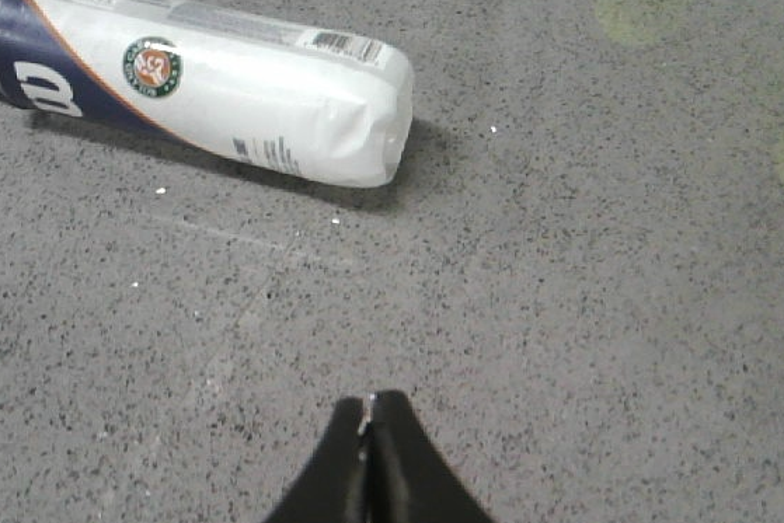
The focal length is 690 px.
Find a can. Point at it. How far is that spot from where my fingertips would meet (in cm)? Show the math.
Where the fingertips would meet: pixel (387, 448), depth ≈ 11.7 cm
Can: pixel (300, 100), depth ≈ 31.0 cm
Forward = object depth − fingertip depth = 31.0 − 11.7 = 19.3 cm
Right of the fingertips ≈ -3.4 cm
Down from the fingertips ≈ -10.3 cm
Total distance = √(forward² + right² + down²) = √(19.3² + (-3.4)² + (-10.3)²) = 22.1 cm
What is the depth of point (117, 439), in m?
0.283
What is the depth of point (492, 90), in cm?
41.0
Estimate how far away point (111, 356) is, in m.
0.305
